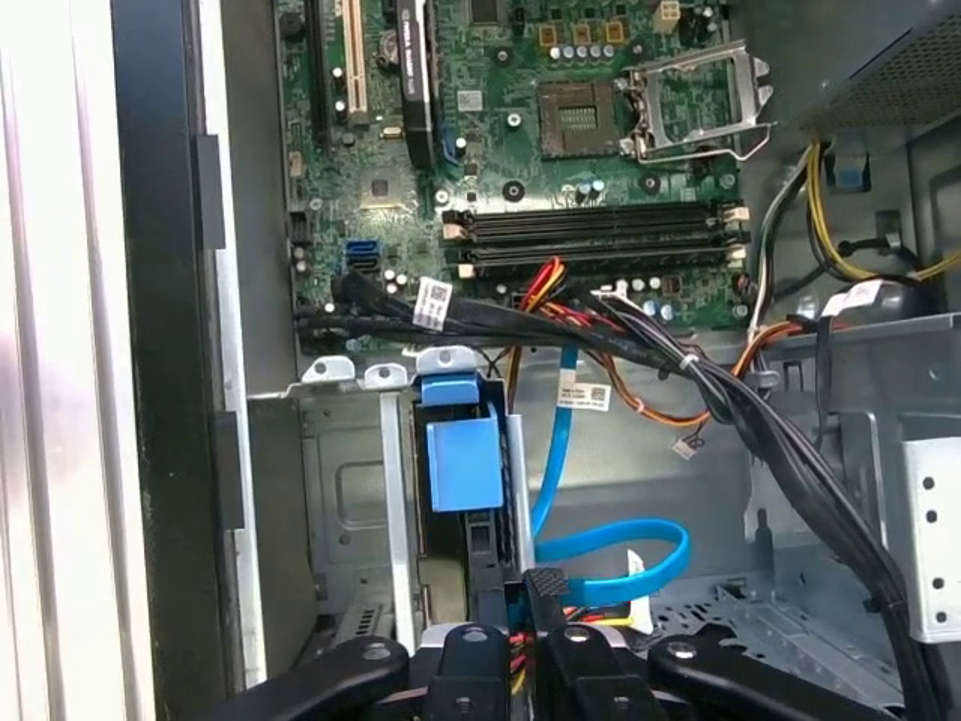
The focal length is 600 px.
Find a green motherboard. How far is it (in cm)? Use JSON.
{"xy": [532, 111], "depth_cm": 32.2}
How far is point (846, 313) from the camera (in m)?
0.245
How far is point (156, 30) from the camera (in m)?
0.156
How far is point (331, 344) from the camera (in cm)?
31.0
